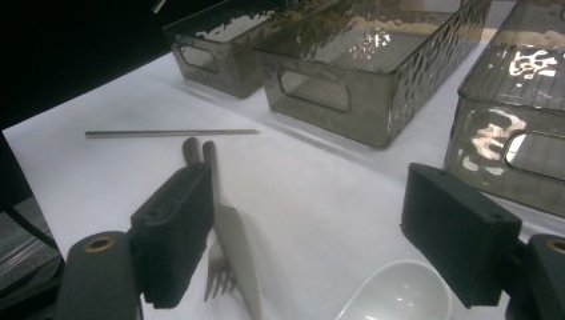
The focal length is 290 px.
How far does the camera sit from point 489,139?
0.18 m

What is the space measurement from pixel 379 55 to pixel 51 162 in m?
0.44

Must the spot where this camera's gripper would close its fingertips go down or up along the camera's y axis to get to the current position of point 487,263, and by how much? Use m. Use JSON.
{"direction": "down", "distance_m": 0.018}

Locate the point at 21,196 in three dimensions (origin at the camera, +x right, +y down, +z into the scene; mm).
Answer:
(-1136, 160, 1256)

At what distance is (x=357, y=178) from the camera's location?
24.7 centimetres

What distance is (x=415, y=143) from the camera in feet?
0.87

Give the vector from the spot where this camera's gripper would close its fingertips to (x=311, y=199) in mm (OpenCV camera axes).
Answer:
(15, 26, 127)

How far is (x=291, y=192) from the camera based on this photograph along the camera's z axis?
0.25 m

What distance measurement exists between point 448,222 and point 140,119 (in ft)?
1.30

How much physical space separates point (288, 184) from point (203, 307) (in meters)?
0.12

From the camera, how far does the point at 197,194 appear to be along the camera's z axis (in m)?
0.09

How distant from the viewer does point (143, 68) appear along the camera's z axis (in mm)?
523

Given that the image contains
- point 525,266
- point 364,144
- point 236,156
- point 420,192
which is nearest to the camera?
point 525,266

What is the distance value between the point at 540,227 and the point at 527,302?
0.570 feet

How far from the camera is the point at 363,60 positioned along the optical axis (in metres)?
0.40

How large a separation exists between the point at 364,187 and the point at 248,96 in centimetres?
21.0

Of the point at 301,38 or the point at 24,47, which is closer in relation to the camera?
the point at 301,38

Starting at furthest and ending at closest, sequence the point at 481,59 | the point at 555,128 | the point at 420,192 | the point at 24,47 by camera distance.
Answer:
1. the point at 24,47
2. the point at 481,59
3. the point at 555,128
4. the point at 420,192

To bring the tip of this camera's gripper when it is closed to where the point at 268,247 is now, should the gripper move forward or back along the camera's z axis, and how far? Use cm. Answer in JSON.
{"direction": "forward", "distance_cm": 10.1}

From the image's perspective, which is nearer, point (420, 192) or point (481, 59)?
point (420, 192)

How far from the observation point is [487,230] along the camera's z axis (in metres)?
0.07

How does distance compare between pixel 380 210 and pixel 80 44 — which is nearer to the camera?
pixel 380 210

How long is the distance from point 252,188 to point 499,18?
42.7 cm

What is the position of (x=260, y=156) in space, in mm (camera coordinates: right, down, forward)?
(-21, -3, 290)

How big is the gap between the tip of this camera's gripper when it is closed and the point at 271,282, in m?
0.11

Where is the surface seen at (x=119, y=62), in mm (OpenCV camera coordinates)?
(-470, -283, 831)

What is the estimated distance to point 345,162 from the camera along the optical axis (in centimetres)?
26.4
